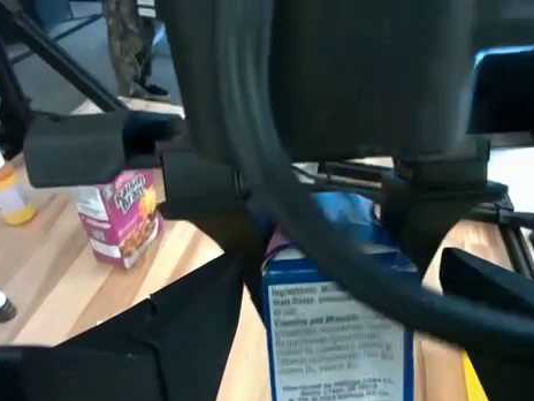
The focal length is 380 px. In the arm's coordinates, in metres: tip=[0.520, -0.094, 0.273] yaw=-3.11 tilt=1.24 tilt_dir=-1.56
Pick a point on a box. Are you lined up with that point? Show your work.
Box: at (335, 334)
Where the gripper would land if lowered straight down: below the picture
Offset right in the picture ~ -0.005 m
Offset up in the picture ~ -0.016 m, ignoring height (the point only appears above the landing spot because of the viewpoint)
Picture right, in the arm's axes = (cos(yaw), sin(yaw)) = (cos(-3.11), sin(-3.11)) = (-1.000, -0.032)
Picture up, in the arm's axes = (-sin(yaw), cos(yaw)) = (0.032, -1.000)
Move = offset right * picture right + offset up * picture up = -0.005 * (-1.000, -0.032) + (-0.016) * (0.032, -1.000) = (0.004, 0.016) m
Goal = tip + move = (0.520, -0.094) + (0.004, 0.016) = (0.524, -0.078) m
Distance to move = sqrt(0.004**2 + 0.016**2) = 0.016 m
Lined up (within 0.02 m)? 0.016 < 0.02, so yes
